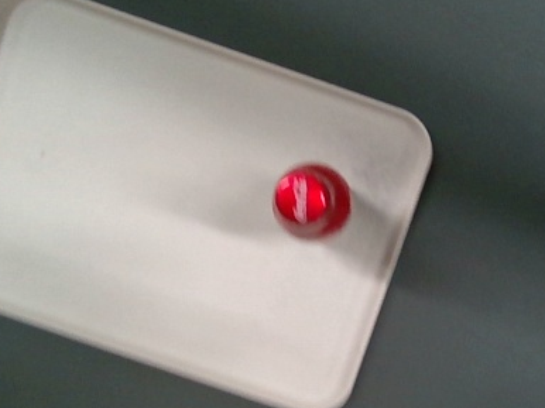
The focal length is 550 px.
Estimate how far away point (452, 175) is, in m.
0.462
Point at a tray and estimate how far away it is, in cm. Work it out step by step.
Pixel: (102, 189)
Edges: (118, 353), (222, 47)
Size in the image = sqrt((222 - 118)^2 + (353 - 47)^2) = 323 px
Real size ≈ 27.3 cm
Distance from the camera = focal length * real size / size in the image = 550 * 27.3 / 323 = 46.5 cm
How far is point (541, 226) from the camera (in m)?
0.467
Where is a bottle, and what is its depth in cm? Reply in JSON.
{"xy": [309, 201], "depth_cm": 29.5}
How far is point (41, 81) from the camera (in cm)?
44.8
